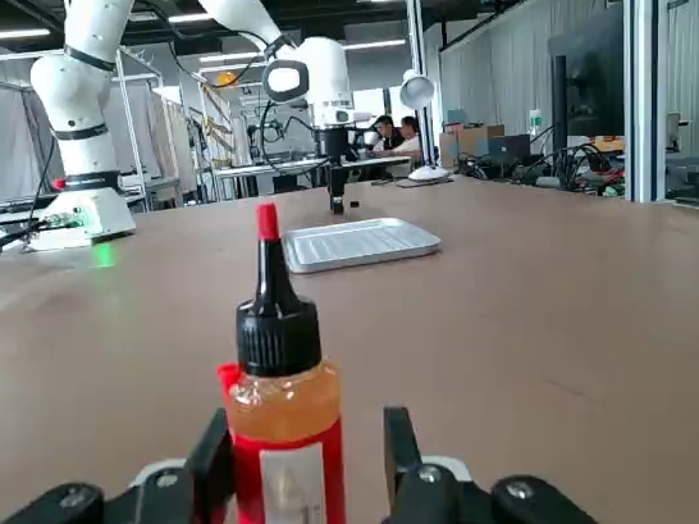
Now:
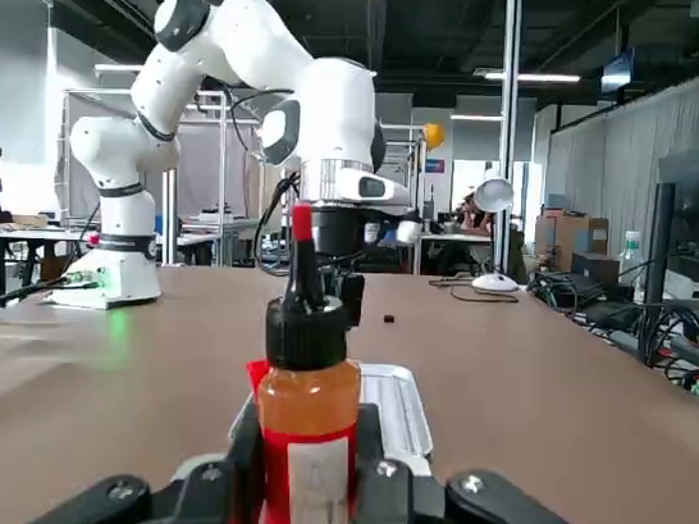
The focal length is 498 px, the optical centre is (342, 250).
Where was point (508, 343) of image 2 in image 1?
[460, 199]
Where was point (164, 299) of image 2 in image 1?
[140, 232]
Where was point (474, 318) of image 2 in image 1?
[424, 194]
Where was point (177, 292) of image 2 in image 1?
[147, 226]
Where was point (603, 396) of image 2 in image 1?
[545, 207]
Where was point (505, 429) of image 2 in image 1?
[484, 231]
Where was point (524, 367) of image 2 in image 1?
[479, 207]
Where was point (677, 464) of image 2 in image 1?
[606, 221]
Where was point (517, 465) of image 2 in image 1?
[503, 240]
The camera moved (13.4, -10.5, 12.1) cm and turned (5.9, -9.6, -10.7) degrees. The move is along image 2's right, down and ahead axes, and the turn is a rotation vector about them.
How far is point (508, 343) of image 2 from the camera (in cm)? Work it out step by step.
Same point in image 1: (460, 199)
Lens distortion: small
Corrected for the turn = (460, 199) rotated by (-5.9, 9.6, 10.7) degrees = (555, 281)
Shift in y = 281 − 343 = -62 px
Pixels from centre = 281 − 250 = 31 px
Depth = (focal length × move down − pixels from centre × move ahead) / shift = (498 × (-10.5) − 31 × 12.1) / (-62) = (-5229 − 375.1) / (-62) = -5604.1 / (-62) = 90.4 cm
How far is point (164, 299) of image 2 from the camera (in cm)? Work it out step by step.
Same point in image 1: (140, 232)
Lens distortion: small
Corrected for the turn = (140, 232) rotated by (-5.9, 9.6, 10.7) degrees = (233, 255)
Shift in x = 233 − 164 = 69 px
Pixels from centre = 233 − 342 = -109 px
Depth = (focal length × move right − pixels from centre × move ahead) / shift = (498 × 13.4 − (-109) × 12.1) / 69 = (6673.2 − (-1318.9)) / 69 = 7992.1 / 69 = 115.8 cm
